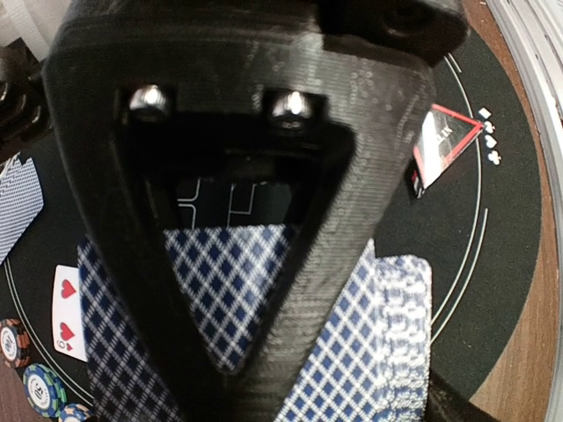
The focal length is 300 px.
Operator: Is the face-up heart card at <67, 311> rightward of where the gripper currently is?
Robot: No
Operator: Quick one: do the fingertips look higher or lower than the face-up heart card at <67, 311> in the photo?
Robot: Lower
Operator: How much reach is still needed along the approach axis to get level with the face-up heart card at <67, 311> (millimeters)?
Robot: 51
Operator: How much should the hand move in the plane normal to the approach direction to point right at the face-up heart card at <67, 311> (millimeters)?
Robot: 152 left / 34 down
